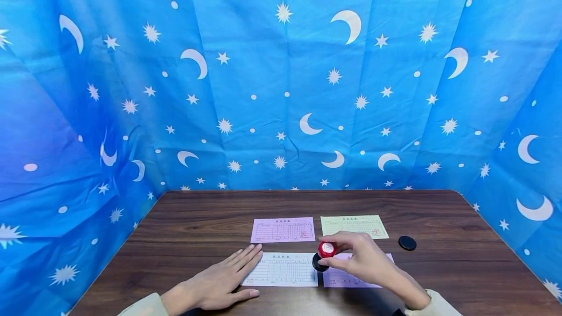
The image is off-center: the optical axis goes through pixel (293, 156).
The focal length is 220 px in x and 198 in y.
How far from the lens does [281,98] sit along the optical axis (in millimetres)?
584

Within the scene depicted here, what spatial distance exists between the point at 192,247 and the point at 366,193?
549 millimetres

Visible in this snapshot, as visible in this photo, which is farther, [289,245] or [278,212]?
[278,212]

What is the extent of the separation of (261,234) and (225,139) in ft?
1.046

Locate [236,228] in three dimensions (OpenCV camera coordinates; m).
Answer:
(-0.159, 0.224, 0.608)

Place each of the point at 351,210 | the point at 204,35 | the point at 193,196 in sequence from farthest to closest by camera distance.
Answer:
the point at 193,196 → the point at 351,210 → the point at 204,35

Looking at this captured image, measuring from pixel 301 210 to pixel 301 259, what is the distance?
0.164 metres

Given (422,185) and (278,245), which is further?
(422,185)

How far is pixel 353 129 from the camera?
61.7 centimetres

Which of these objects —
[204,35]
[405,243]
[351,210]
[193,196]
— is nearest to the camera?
[204,35]

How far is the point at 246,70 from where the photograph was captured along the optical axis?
0.539 metres

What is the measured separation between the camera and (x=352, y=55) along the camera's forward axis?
521mm

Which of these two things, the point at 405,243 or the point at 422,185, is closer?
the point at 405,243

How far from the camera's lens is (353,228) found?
602 millimetres

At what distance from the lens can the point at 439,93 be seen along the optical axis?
0.554 meters

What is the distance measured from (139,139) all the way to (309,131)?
49.4 cm

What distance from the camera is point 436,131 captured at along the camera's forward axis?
1.985 ft

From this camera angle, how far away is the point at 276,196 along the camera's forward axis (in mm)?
728

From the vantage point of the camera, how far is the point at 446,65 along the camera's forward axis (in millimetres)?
517

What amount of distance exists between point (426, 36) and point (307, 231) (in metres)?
0.605

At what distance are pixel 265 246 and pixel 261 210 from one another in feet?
0.448

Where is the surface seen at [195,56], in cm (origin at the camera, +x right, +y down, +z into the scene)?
(-23.4, -26.7, 51.7)

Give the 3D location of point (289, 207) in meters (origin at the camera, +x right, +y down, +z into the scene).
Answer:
(-0.010, 0.173, 0.675)
